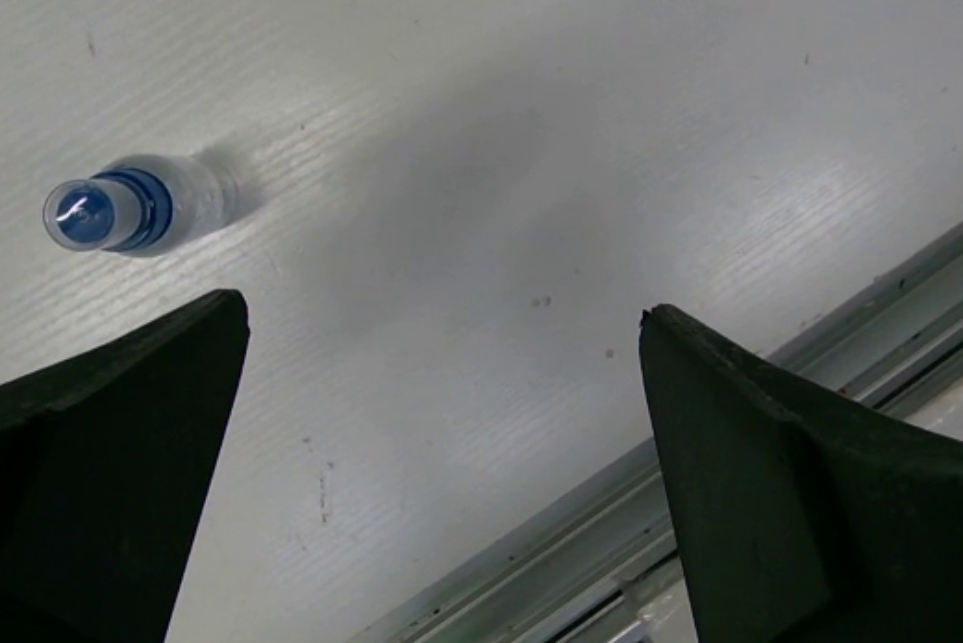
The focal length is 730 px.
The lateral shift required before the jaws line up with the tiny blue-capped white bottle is 80 mm to the left.
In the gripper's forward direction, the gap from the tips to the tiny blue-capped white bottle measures 45 mm.
